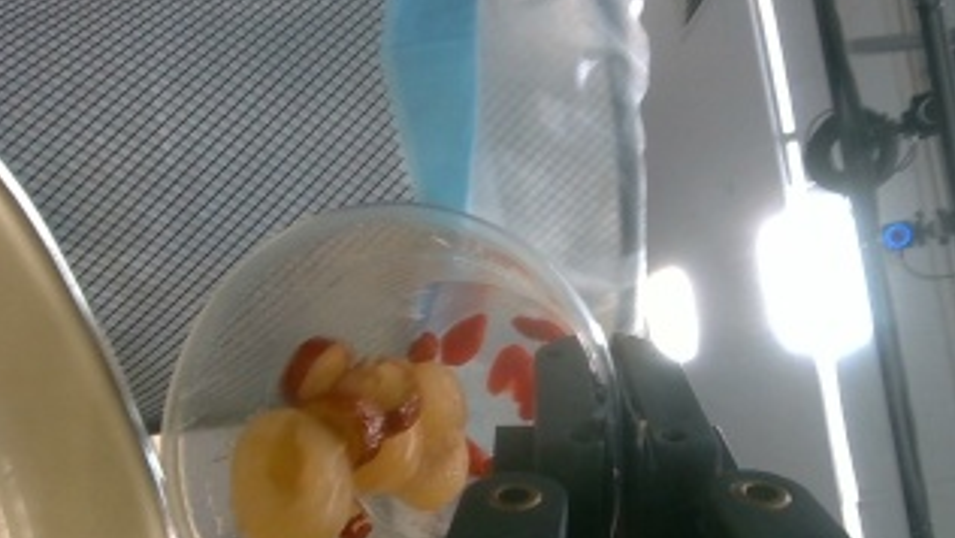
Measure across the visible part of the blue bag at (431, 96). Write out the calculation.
Actual size ≈ 2.3 cm
Endpoints: (391, 96), (479, 96)
Size in pixels = 479 - 391 = 88 px
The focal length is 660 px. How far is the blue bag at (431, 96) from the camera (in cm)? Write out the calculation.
Depth = focal length · actual size / size in pixels = 660 · 2.3 / 88 = 17.2 cm
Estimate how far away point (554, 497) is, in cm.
7.0
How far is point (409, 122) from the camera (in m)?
0.175
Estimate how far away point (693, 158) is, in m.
1.547
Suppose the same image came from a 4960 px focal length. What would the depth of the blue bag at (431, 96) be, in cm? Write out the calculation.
Depth = focal length · actual size / size in pixels = 4960 · 2.3 / 88 = 129.6 cm
